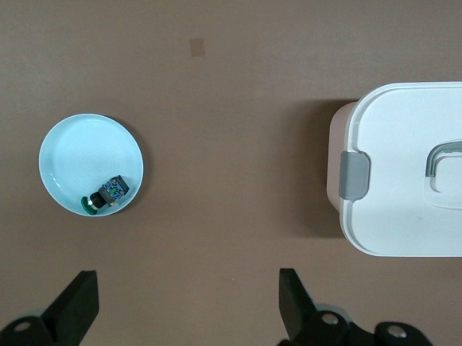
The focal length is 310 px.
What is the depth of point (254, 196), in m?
0.569
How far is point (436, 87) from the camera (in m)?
0.382
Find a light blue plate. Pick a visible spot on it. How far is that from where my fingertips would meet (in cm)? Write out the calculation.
Where the fingertips would meet: at (190, 275), depth ≈ 16.4 cm
Light blue plate: at (88, 149), depth ≈ 55.4 cm
Ahead = object depth − fingertip depth = 55.4 − 16.4 = 39.0 cm
Right of the fingertips ≈ -20.9 cm
Down from the fingertips ≈ -7.9 cm
Straight-line distance = √(ahead² + right² + down²) = √(39.0² + (-20.9)² + (-7.9)²) = 44.9 cm
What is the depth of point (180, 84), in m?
0.536
